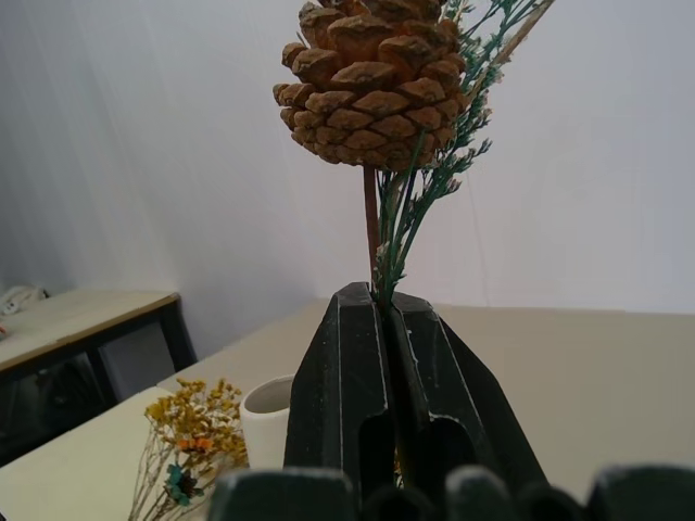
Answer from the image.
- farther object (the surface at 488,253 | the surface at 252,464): surface at 488,253
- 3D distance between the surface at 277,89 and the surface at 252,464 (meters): 0.276
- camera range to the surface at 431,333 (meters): 0.075
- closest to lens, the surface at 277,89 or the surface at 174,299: surface at 277,89
